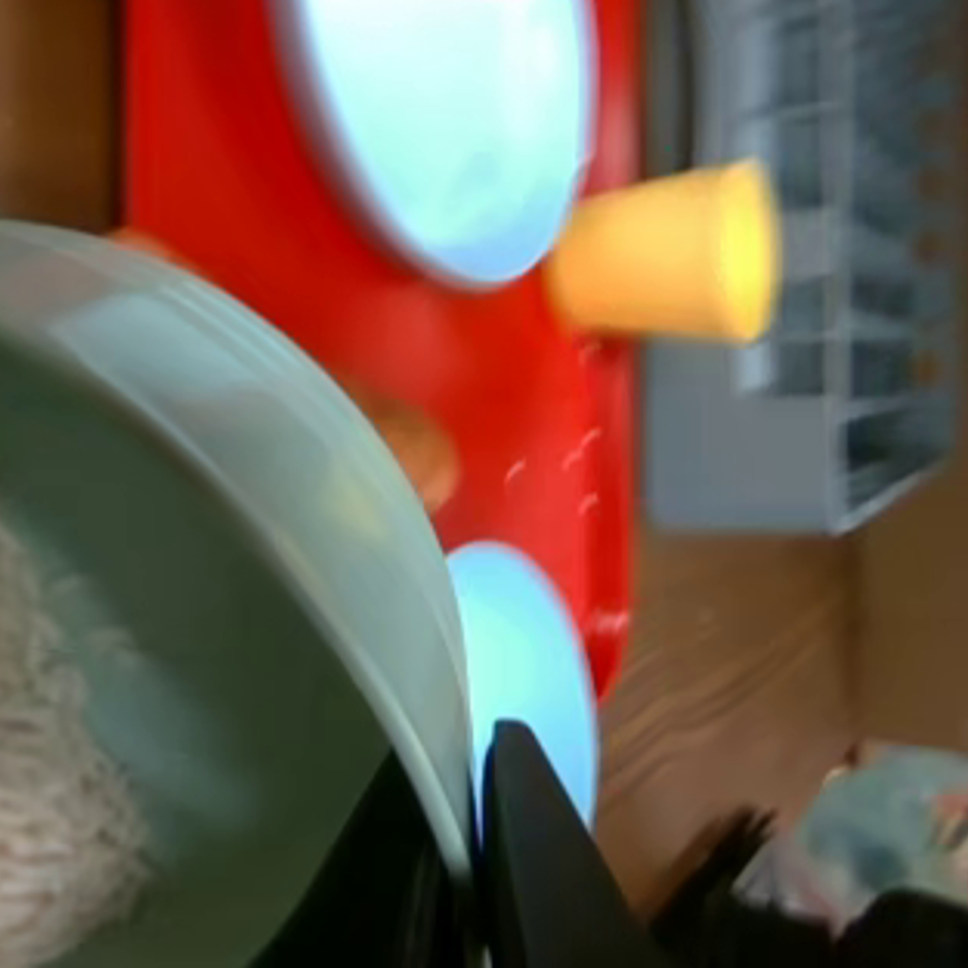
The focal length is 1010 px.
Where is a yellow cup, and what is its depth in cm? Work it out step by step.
Location: (663, 267)
Opposite edges: (661, 180), (661, 332)
Size in pixels = 332 - 180 = 152 px
True size ≈ 6.2 cm
Distance = focal length × true size / size in pixels = 1010 × 6.2 / 152 = 41.2 cm
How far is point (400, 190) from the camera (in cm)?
34.5
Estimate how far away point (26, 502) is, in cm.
11.8
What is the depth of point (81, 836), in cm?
12.4
